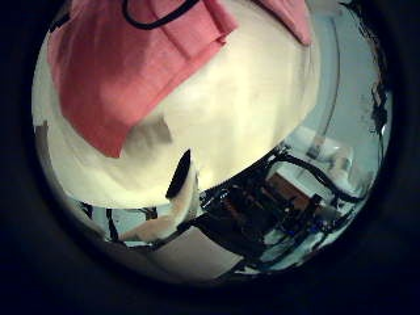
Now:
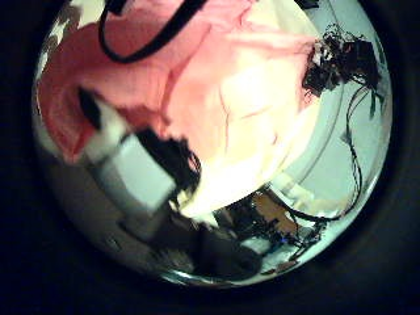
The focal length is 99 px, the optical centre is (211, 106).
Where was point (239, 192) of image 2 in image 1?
[249, 134]
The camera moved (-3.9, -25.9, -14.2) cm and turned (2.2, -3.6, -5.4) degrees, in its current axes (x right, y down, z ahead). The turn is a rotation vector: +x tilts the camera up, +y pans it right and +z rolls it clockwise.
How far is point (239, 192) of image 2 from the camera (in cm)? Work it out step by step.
Match in image 1: (249, 134)
Lens distortion: too large to triangulate
Estimated depth ≈ 28.2 cm
